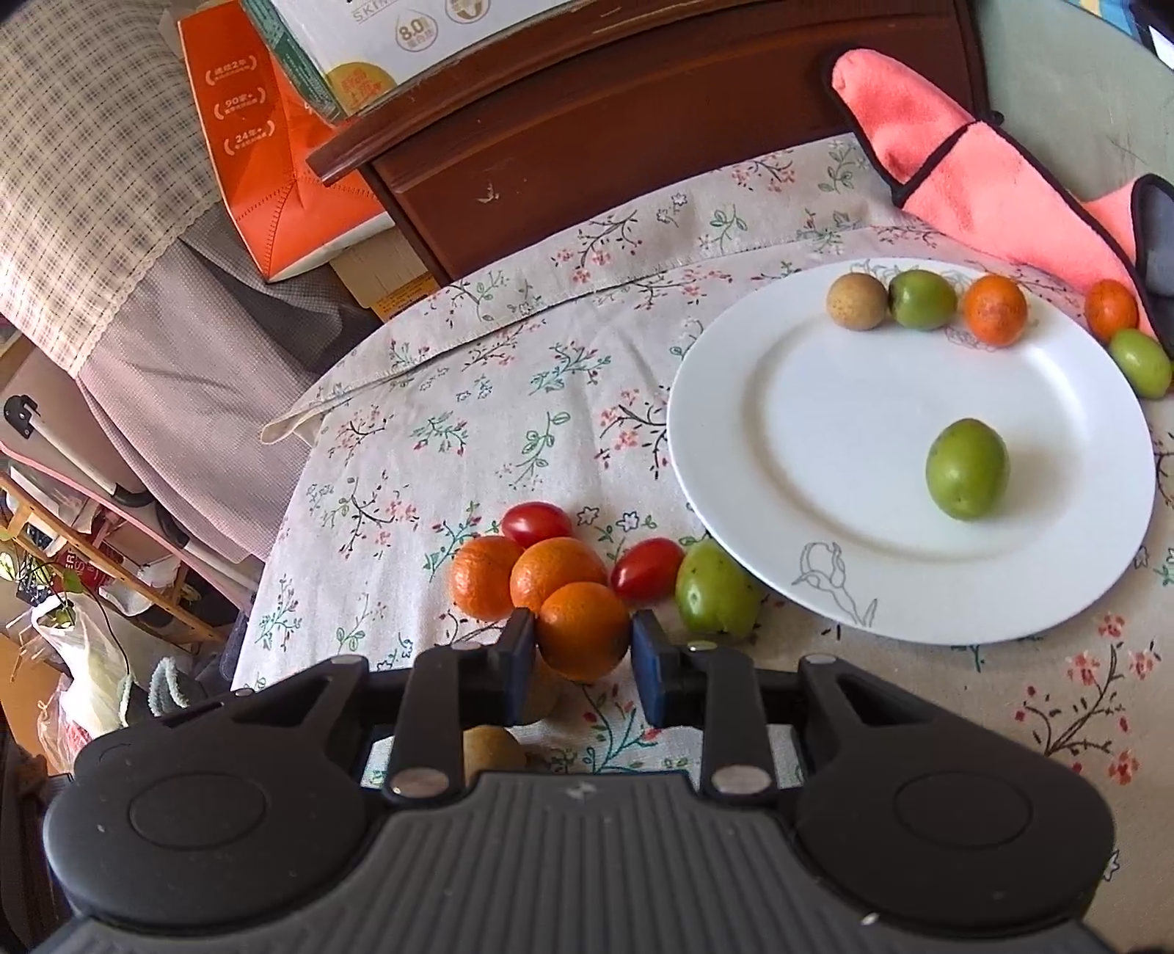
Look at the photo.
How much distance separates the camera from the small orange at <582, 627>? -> 13.2 centimeters
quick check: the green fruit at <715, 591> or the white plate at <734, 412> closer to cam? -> the green fruit
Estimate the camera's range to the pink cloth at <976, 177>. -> 21.9 centimeters
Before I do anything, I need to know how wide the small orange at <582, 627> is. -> 2.4 centimeters
